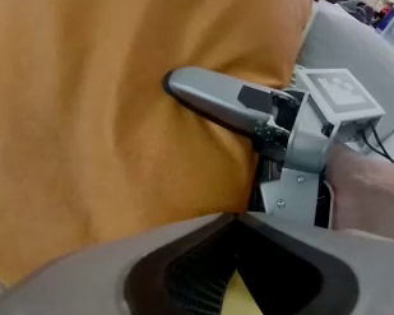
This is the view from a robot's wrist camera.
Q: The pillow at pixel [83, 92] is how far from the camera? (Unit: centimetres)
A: 12.0 cm
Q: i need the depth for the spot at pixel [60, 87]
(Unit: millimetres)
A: 116 mm
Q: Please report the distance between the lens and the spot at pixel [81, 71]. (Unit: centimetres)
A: 11.8 cm
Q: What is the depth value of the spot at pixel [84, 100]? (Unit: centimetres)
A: 12.0 cm
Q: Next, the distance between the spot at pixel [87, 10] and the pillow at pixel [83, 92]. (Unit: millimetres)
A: 62 mm
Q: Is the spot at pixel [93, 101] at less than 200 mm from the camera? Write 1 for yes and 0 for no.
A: 1
